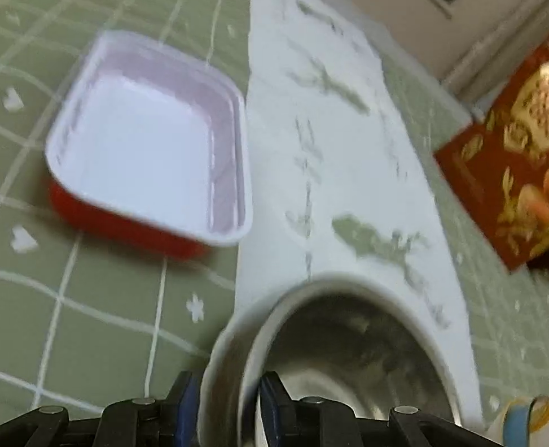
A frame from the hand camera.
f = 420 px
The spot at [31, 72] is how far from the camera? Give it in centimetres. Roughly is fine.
24 cm
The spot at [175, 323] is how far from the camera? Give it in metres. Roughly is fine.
0.21 m
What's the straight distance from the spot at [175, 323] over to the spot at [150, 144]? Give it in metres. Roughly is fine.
0.13 m
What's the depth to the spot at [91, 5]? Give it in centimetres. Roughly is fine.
34 cm
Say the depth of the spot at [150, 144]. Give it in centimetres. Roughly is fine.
27 cm
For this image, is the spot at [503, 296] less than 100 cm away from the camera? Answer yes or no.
Yes
